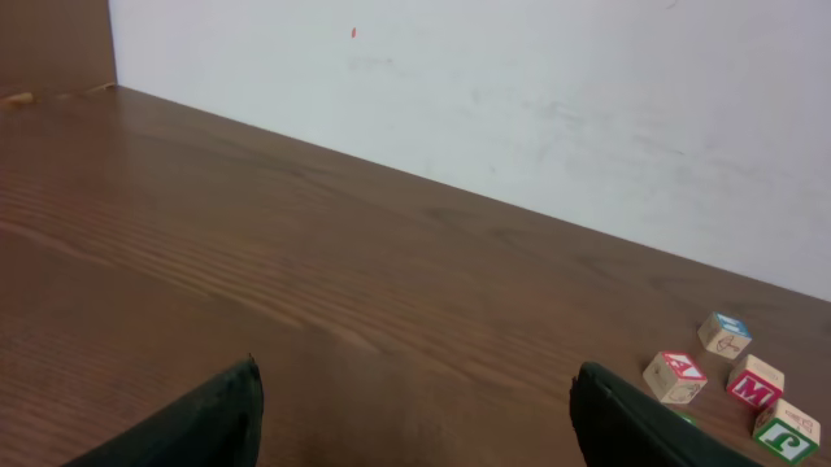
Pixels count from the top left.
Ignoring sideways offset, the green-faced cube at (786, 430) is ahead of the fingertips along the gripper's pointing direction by 15 cm.
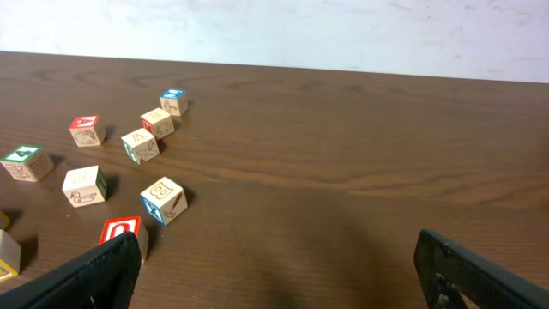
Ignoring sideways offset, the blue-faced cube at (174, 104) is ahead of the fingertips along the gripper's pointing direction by 33 cm.
